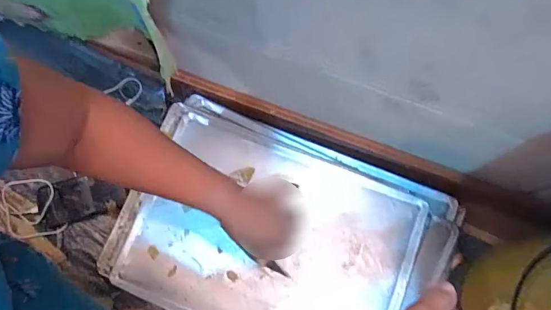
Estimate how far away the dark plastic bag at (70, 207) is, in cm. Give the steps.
Opposite edges: (39, 224), (96, 209)
Physical size ~ 11.7 cm
Size in the image = sqrt((96 - 39)**2 + (224 - 209)**2) = 59 px
Focal length ~ 390 px
Depth = focal length * physical size / size in the image = 390 * 11.7 / 59 = 77.3 cm
